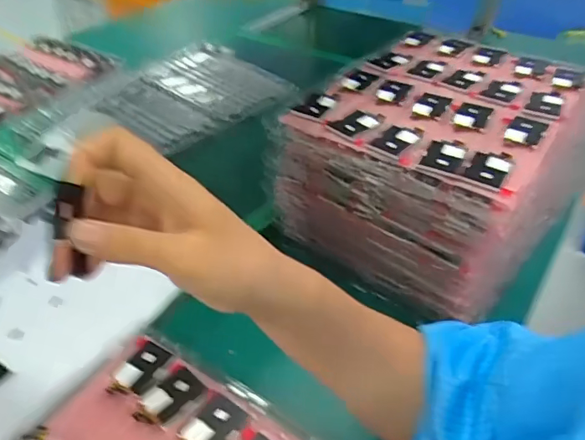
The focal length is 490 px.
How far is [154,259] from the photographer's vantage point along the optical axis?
9.26 inches

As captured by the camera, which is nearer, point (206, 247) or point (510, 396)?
point (206, 247)

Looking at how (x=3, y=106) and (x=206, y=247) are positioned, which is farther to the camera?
(x=3, y=106)

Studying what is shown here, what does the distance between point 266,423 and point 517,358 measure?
187mm

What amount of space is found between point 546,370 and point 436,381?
0.071m

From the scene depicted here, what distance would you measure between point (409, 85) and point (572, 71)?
0.182 m

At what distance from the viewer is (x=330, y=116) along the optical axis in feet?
1.627

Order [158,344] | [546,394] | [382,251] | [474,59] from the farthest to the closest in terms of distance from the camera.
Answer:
[474,59], [382,251], [158,344], [546,394]

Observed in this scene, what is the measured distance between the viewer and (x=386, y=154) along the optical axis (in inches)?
17.79

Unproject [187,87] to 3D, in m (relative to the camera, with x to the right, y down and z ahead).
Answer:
(-0.168, -0.209, 0.766)

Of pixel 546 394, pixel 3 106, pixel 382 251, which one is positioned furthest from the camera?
pixel 3 106

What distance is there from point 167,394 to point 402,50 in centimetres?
48.0

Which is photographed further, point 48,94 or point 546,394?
point 48,94

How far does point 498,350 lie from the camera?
1.071 feet

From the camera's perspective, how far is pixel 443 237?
43.9cm

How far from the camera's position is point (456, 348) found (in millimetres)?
353

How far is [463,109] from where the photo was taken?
1.675 feet

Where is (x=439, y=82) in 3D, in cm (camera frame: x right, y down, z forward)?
(16.0, -15.0, 55.5)

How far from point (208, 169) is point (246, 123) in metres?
0.102

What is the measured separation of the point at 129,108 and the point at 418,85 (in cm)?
42.2

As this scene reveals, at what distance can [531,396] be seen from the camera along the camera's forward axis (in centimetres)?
28.8

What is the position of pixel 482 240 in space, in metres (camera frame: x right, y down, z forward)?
(0.159, 0.017, 0.427)

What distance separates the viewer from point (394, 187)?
1.478 feet
